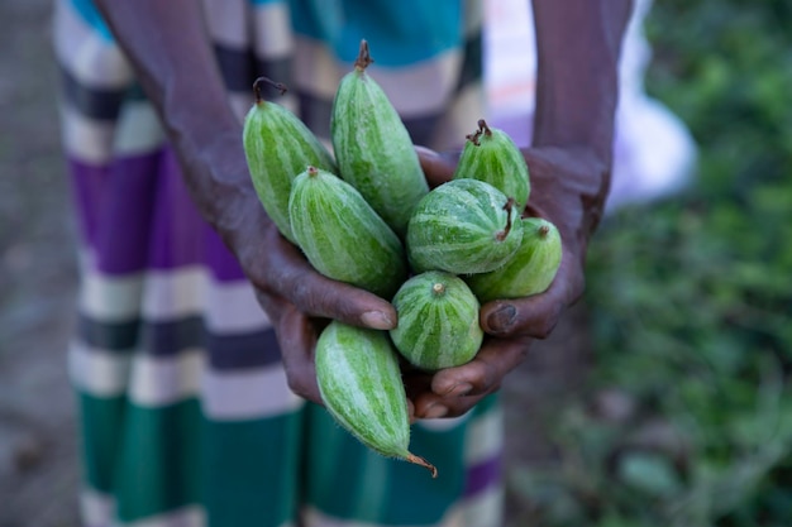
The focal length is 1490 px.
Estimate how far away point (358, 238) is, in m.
0.694
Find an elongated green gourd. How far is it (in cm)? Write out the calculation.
Pixel: (376, 147)
Opposite edges: (361, 43), (404, 233)
Apparent size = √((404 − 361)² + (233 − 43)²) = 195 px
Physical size ≈ 9.3 cm
Depth = focal length × physical size / apparent size = 1490 × 9.3 / 195 = 71.1 cm
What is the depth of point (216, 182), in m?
0.754
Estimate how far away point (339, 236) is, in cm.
69.0
